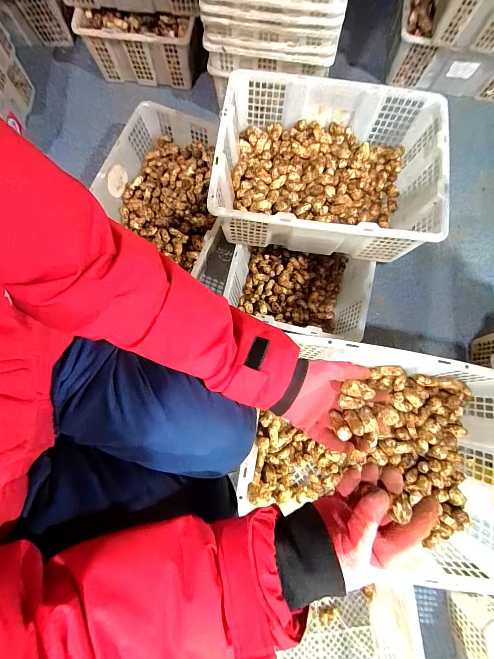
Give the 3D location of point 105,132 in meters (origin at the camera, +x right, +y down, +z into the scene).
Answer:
(-0.471, -0.656, 0.954)

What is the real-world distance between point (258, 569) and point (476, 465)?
0.54m

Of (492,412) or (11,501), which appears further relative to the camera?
(492,412)

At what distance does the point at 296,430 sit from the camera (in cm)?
60.6

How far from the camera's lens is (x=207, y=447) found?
12.83 inches

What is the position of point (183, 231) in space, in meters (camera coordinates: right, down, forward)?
(-0.176, -0.271, 0.790)

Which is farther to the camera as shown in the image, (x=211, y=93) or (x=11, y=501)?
(x=211, y=93)

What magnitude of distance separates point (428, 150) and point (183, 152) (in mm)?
636

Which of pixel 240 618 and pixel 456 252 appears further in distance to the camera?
pixel 456 252

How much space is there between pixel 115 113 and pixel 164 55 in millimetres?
231

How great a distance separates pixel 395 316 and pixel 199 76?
0.98 metres

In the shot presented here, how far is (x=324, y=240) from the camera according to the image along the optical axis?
64.6 centimetres

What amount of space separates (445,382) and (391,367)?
0.370 feet

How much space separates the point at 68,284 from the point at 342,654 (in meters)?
1.02

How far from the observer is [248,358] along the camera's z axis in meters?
0.34

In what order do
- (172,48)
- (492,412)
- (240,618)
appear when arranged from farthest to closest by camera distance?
(172,48), (492,412), (240,618)

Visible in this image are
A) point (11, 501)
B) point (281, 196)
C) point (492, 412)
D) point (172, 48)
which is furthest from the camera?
point (172, 48)

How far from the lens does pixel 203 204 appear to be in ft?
2.59

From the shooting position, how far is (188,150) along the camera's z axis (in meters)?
0.83

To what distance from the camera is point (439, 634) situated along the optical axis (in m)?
0.71

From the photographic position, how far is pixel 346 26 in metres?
1.09

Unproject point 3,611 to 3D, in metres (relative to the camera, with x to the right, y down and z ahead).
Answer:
(-0.183, 0.212, 0.215)

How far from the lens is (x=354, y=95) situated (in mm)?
669
